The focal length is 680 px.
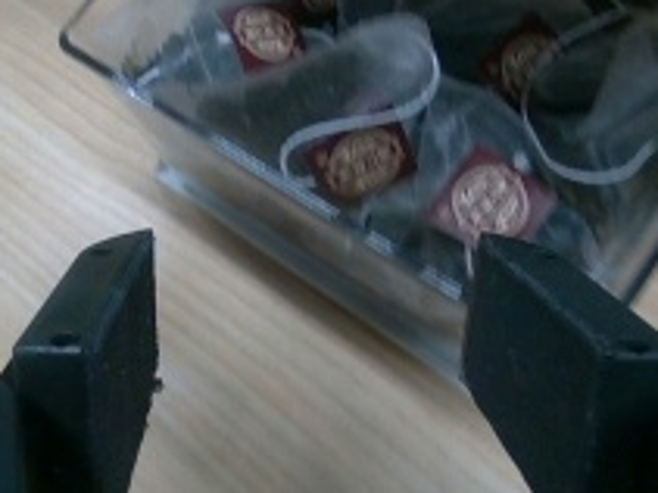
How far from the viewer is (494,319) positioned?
0.096 m

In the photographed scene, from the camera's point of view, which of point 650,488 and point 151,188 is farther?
point 151,188

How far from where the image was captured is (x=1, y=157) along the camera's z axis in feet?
0.738

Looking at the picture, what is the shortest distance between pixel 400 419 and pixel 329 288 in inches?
1.74

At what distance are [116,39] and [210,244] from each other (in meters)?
0.075

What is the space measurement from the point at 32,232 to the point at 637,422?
18.5 centimetres

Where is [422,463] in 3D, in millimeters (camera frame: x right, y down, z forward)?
(24, 58, 185)

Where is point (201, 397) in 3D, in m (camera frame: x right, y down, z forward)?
(-0.036, 0.042, 0.184)

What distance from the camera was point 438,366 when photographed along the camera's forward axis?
201 mm

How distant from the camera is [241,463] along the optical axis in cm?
17.5

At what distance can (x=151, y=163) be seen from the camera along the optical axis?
236mm

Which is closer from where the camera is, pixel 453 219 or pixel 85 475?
pixel 85 475

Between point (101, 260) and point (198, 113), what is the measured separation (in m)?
0.086

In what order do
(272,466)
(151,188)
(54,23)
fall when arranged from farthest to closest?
(54,23) > (151,188) > (272,466)

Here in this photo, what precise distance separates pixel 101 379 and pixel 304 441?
119 millimetres

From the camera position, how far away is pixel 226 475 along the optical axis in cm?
17.1

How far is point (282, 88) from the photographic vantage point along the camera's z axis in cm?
16.7

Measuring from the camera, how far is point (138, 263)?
0.090 metres

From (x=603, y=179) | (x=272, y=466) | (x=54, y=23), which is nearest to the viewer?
(x=603, y=179)

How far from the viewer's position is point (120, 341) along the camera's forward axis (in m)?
0.078

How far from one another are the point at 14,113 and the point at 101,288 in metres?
0.190

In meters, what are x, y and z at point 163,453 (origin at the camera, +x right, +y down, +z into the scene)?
(-0.043, 0.054, 0.172)

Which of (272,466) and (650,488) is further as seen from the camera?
(272,466)
